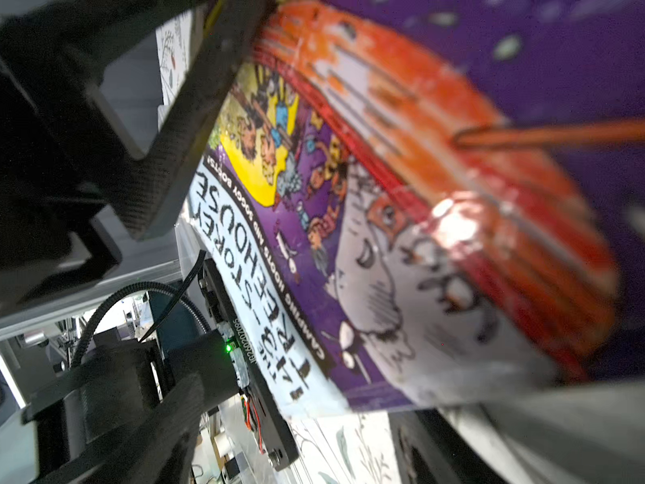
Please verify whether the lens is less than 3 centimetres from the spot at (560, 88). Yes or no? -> no
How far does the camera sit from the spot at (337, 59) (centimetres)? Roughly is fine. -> 6 centimetres
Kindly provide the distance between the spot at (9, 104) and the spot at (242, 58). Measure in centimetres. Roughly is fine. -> 7 centimetres
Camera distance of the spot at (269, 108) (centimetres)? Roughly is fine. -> 8 centimetres
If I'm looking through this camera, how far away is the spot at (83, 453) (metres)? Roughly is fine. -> 0.16 metres
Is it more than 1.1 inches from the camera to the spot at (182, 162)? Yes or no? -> yes
